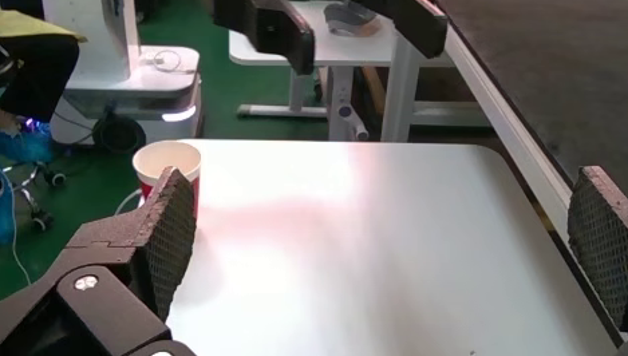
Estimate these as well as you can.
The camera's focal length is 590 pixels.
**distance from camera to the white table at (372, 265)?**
29.9 in

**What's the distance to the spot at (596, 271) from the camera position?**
5.2 in

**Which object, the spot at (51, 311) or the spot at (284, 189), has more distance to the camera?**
The spot at (284, 189)

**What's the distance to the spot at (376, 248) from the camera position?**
31.1 in

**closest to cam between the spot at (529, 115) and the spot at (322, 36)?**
The spot at (529, 115)

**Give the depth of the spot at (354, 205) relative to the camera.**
33.9 in

